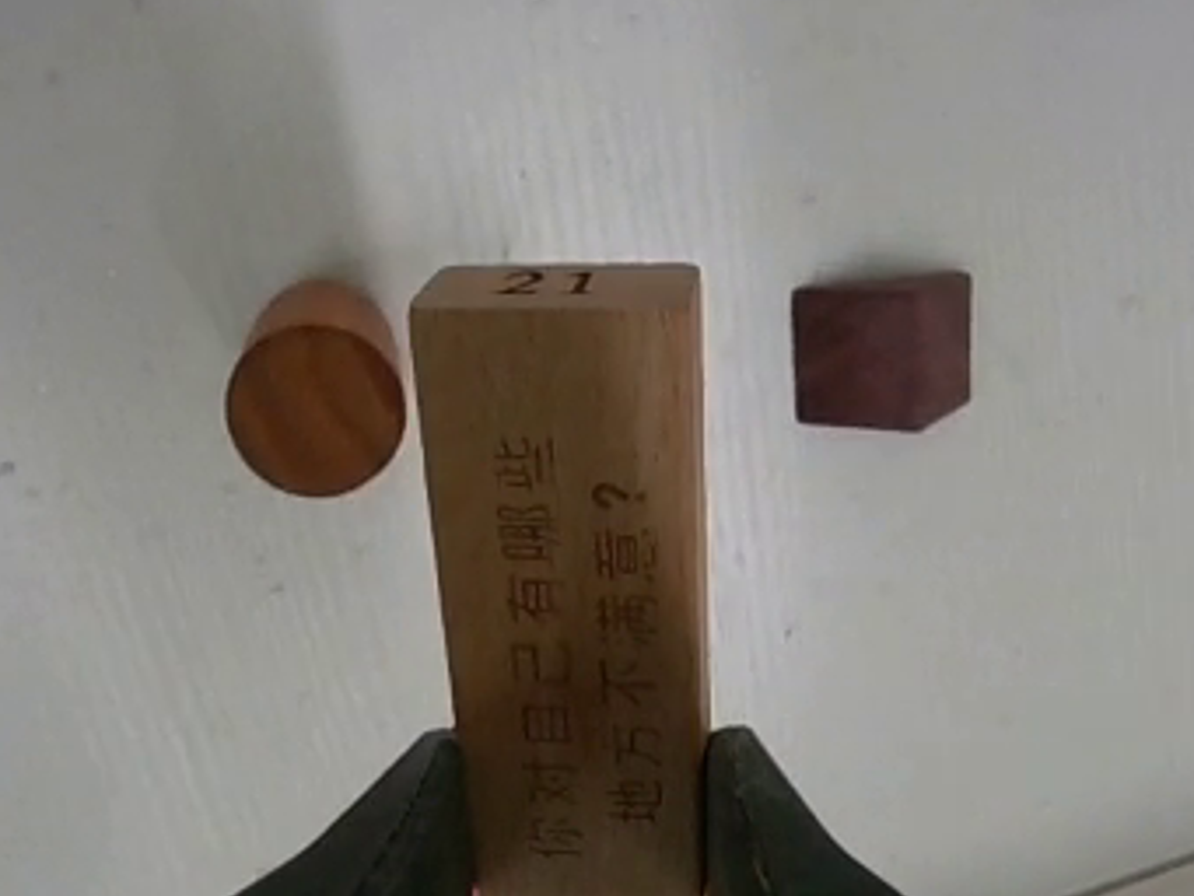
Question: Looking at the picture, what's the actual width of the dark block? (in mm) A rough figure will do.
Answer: 37 millimetres

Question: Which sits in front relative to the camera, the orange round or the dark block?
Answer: The orange round

